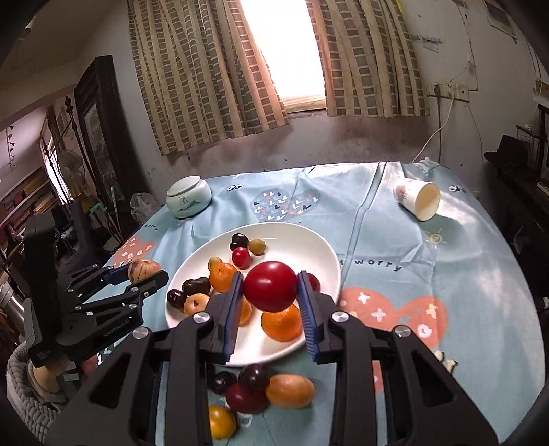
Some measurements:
Question: Between point (318, 346) and point (430, 180), which is at greater depth? Answer in a sentence.
Answer: Comparing how far point (318, 346) and point (430, 180) are from the camera, the farther is point (430, 180).

Question: Which of these two is further from the camera: point (419, 140), point (291, 197)? Answer in a sentence.
Answer: Of the pair point (419, 140) and point (291, 197), the one farther out is point (419, 140).

Question: Report the depth value at point (272, 153). Answer in a sentence.
Answer: The range from the camera to point (272, 153) is 110.3 centimetres.

Question: Depth of point (349, 329) from the viewer? Answer in a sentence.
Answer: In this image, the depth of point (349, 329) is roughly 6.8 centimetres.

